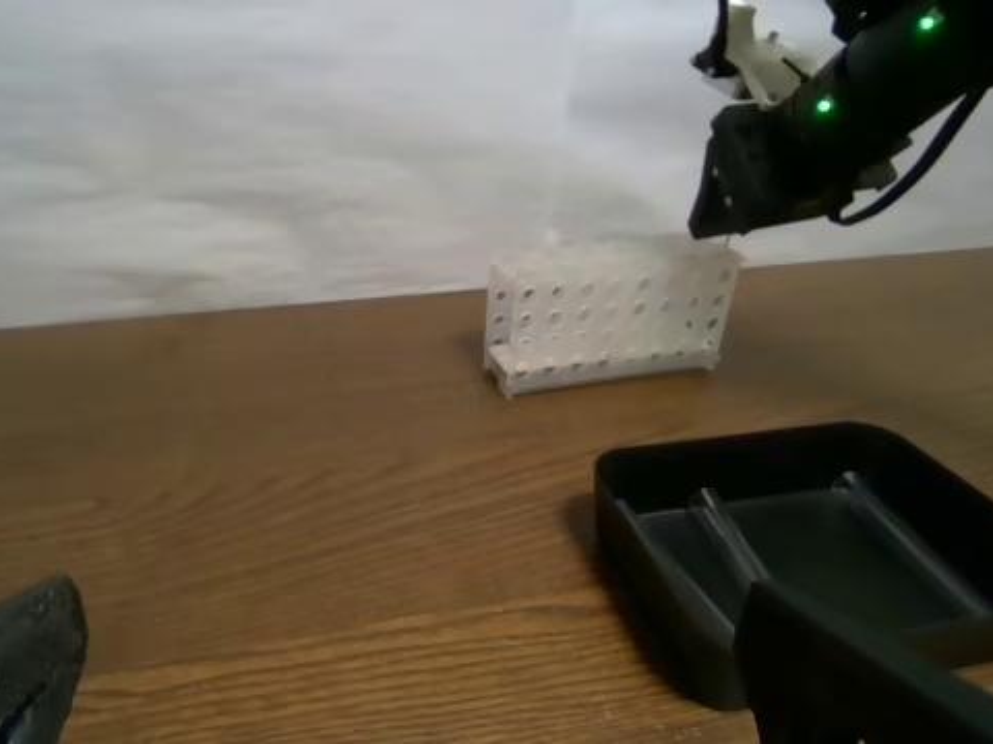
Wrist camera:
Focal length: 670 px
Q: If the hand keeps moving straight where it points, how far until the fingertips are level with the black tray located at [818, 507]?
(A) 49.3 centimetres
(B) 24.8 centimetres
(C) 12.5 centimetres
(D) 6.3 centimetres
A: (B) 24.8 centimetres
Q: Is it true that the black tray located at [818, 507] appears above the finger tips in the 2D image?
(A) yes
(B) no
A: (A) yes
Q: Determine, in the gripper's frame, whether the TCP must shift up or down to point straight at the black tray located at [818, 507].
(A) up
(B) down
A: (B) down
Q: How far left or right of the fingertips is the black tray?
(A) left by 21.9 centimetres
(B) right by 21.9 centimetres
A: (B) right by 21.9 centimetres
